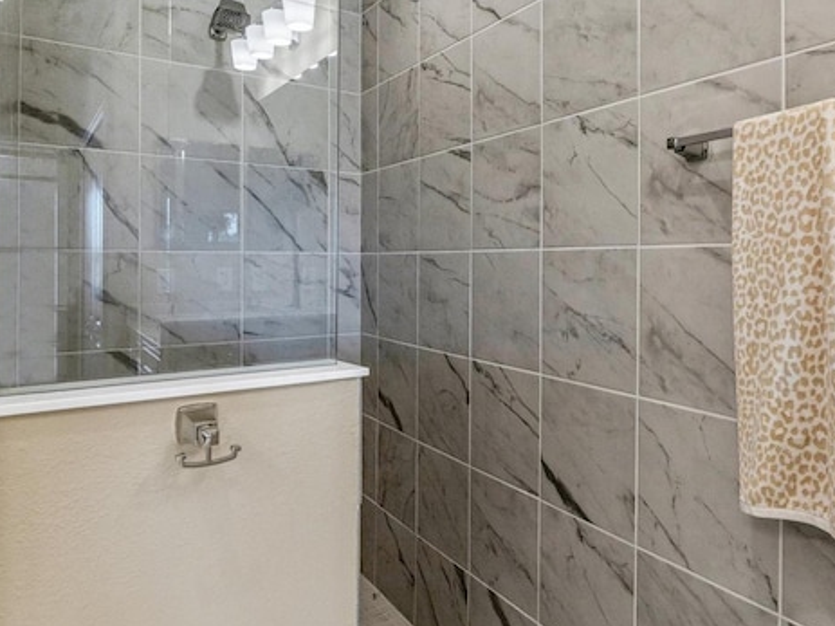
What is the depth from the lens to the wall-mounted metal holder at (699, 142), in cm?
116.1
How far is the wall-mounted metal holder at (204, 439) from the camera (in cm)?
127.6
